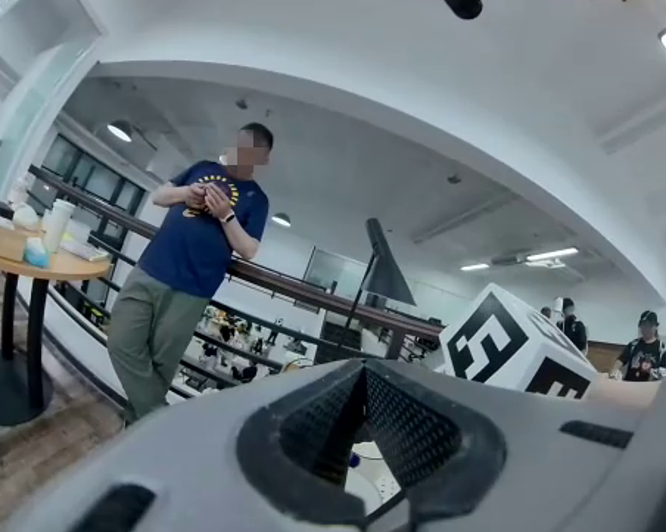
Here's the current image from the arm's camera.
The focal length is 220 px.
> Which would the camera see as farther away: pixel (317, 410) or pixel (523, 128)? Use a full sentence.
Out of pixel (317, 410) and pixel (523, 128), the one further from the camera is pixel (523, 128).
> What's the as-the-crow-flies distance from pixel (291, 90) to pixel (317, 410)? Use a full sentence.
Pixel (317, 410) lies at a distance from pixel (291, 90) of about 1669 mm.
> Say the depth of pixel (291, 90). Use a full sentence.
The distance from the camera to pixel (291, 90) comes out to 1207 mm.
> Using depth, how far is pixel (402, 184) from pixel (344, 72)? Use a full sentence.
A straight line from pixel (402, 184) to pixel (344, 72) would be 2986 mm long.
> the depth at pixel (344, 72)? Use a full sentence.
The camera is separated from pixel (344, 72) by 1116 mm.
> Let me know how far beyond pixel (392, 423) pixel (302, 67) sits along the viewing direction. Use a full sentence.
The camera's distance to pixel (302, 67) is greater than its distance to pixel (392, 423) by 1028 mm.
